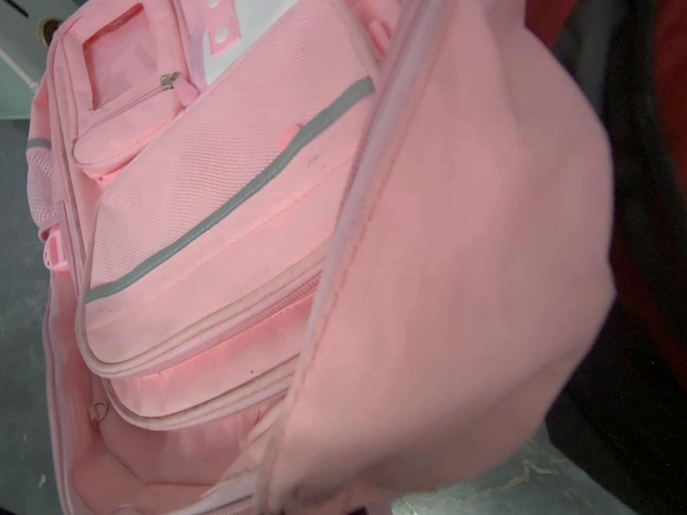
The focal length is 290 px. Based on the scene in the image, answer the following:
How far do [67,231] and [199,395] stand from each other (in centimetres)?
14.3

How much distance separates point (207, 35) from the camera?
5.93 inches

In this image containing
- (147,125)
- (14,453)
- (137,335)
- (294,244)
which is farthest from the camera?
(14,453)

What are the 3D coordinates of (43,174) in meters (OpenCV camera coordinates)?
(-0.216, -0.055, 0.185)

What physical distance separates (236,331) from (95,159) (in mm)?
156

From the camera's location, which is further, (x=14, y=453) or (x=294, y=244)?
(x=14, y=453)

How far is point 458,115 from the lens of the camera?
7.4 centimetres

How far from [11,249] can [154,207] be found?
31.1 centimetres

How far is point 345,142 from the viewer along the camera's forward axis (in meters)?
0.10

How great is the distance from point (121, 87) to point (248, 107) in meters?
0.14

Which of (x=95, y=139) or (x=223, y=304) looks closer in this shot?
(x=223, y=304)

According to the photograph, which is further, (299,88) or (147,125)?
(147,125)

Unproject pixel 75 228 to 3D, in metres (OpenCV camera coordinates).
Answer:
(-0.168, -0.017, 0.164)

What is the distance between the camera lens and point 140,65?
0.18m

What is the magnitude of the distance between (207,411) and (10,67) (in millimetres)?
356

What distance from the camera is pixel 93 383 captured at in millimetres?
148

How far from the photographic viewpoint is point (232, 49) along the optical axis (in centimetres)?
13.9

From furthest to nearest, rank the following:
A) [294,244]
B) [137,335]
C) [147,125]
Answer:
[147,125], [137,335], [294,244]

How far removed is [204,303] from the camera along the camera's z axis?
118 millimetres

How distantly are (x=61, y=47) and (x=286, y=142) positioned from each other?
0.24 m

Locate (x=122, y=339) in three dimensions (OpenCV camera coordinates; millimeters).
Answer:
(-112, 38, 133)

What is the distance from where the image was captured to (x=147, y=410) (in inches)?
5.08

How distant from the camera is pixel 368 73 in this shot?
10.3cm
